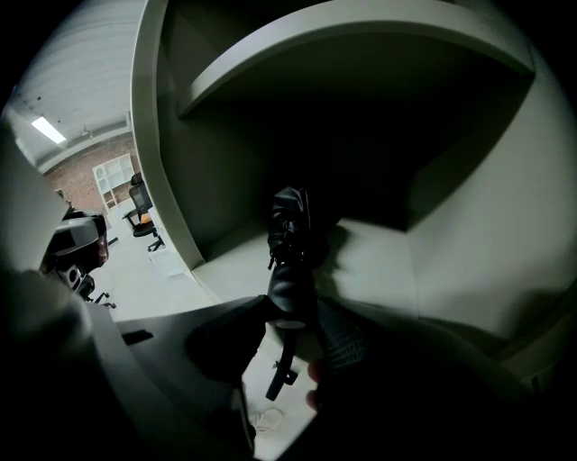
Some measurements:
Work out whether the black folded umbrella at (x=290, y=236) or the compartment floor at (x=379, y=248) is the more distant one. The compartment floor.
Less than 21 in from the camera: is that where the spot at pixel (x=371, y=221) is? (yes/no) Yes.
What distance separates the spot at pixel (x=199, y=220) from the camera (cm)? 18.3 cm.
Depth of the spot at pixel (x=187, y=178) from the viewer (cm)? 15.0 cm.
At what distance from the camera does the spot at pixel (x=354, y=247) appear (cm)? 19.4 cm.
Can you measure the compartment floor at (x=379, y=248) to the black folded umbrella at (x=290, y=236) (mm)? 155 mm.
